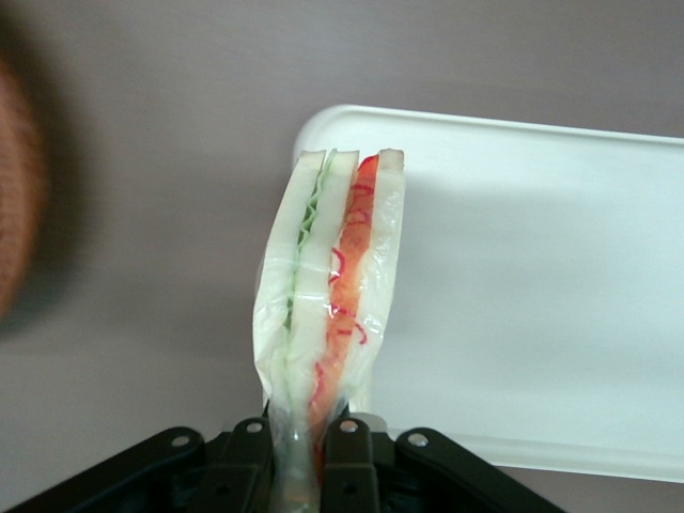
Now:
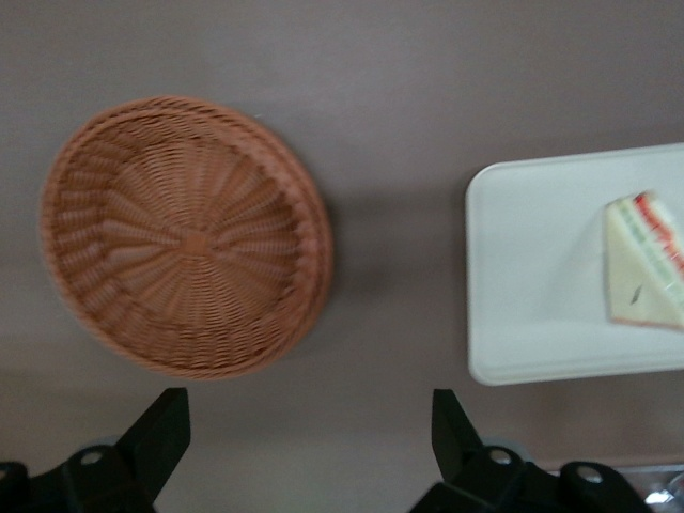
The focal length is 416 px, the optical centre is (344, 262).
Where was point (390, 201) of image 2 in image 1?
[186, 140]
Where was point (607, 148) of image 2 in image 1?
[542, 122]
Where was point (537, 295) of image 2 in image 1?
[402, 334]
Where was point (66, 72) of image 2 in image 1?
out of view
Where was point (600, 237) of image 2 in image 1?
[508, 265]
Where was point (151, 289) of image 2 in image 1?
out of view
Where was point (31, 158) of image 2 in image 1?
out of view
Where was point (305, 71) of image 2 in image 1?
out of view
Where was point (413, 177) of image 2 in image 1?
[224, 108]
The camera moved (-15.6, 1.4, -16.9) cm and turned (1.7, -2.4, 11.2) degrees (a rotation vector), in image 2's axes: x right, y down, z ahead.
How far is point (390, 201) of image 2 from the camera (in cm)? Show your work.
In image 1: (186, 140)
Lens distortion: small
With the camera's turn undone = (186, 140) rotated by (-1.7, 2.4, -11.2) degrees = (188, 185)
Disparity in x = 188 − 390 = -202 px
Pixels from centre = 188 − 344 = -156 px
Depth = (focal length × move right − pixels from centre × move ahead) / disparity = (416 × (-15.6) − (-156) × (-16.9)) / (-202) = (-6489.6 − 2636.4) / (-202) = -9126 / (-202) = 45.2 cm
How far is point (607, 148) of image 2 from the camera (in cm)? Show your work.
In image 1: (542, 122)
Lens distortion: small
With the camera's turn undone = (542, 122) rotated by (-1.7, 2.4, -11.2) degrees = (531, 95)
Disparity in x = 531 − 607 = -76 px
Pixels from centre = 531 − 344 = 187 px
Depth = (focal length × move right − pixels from centre × move ahead) / disparity = (416 × (-15.6) − 187 × (-16.9)) / (-76) = (-6489.6 − (-3160.3)) / (-76) = -3329.3 / (-76) = 43.8 cm
